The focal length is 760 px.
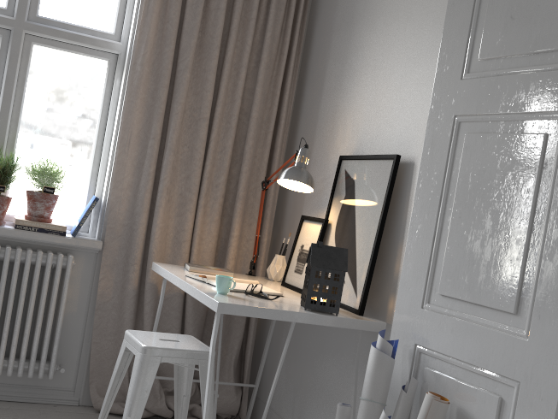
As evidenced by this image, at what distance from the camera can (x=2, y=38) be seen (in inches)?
141

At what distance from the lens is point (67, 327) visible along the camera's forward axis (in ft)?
12.1

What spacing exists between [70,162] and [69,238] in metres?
0.42

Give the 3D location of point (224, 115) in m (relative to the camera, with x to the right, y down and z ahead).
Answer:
(-0.28, -0.48, 3.81)

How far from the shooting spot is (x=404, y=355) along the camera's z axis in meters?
2.40

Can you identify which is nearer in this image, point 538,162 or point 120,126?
point 538,162

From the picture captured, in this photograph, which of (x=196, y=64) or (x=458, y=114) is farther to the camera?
(x=196, y=64)

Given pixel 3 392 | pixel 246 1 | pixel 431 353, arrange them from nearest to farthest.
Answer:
pixel 431 353 → pixel 3 392 → pixel 246 1

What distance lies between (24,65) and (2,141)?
39 cm

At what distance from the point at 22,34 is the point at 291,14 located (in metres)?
1.33

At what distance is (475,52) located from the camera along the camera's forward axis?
234 centimetres

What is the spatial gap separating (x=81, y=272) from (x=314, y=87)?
4.85 ft

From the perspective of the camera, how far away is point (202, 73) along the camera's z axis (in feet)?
12.3

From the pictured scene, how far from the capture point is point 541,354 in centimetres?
196

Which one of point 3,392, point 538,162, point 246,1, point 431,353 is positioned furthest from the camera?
point 246,1

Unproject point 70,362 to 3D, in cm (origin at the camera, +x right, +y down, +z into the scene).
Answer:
(-103, 75, 370)

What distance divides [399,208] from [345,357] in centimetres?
66

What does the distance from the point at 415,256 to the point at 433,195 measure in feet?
0.67

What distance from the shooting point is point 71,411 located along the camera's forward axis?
11.8ft

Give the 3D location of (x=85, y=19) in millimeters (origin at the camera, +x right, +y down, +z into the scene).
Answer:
(-965, -946, 3746)

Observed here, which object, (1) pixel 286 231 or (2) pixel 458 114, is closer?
(2) pixel 458 114

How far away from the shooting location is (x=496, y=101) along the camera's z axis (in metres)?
2.23

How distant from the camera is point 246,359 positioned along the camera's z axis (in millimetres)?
3794
